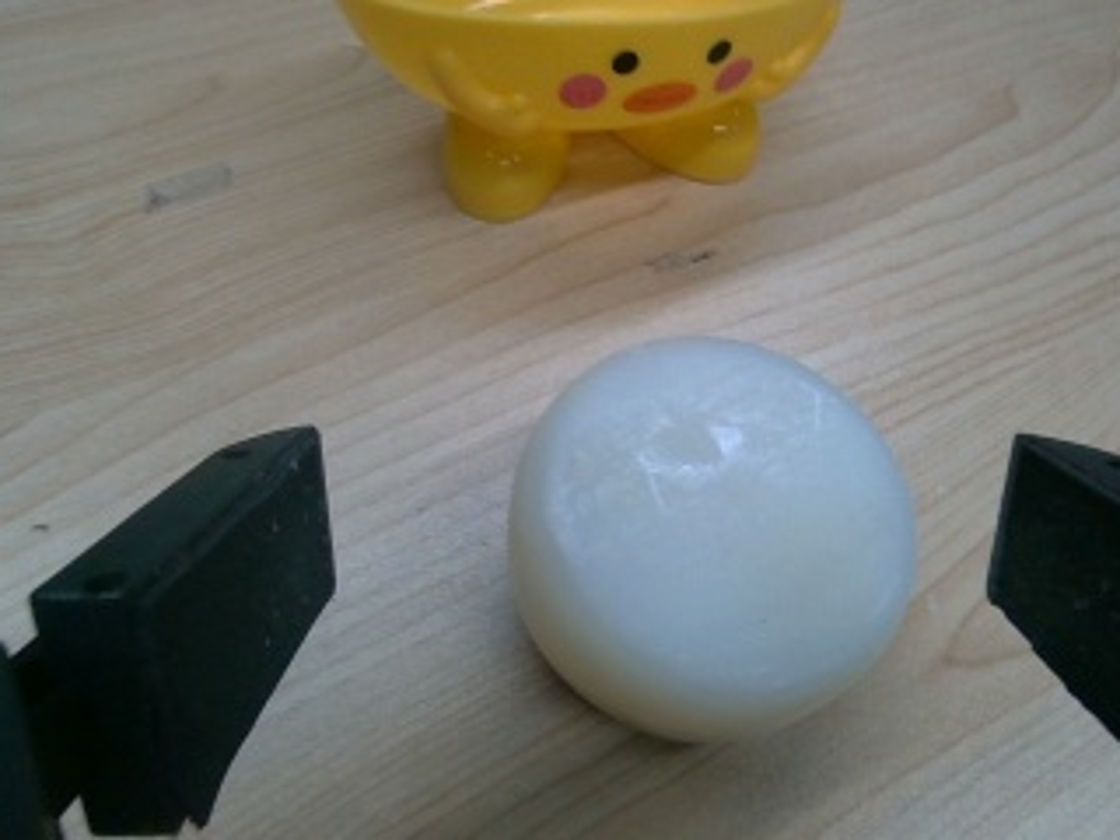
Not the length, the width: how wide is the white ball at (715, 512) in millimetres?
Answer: I'd say 63mm.
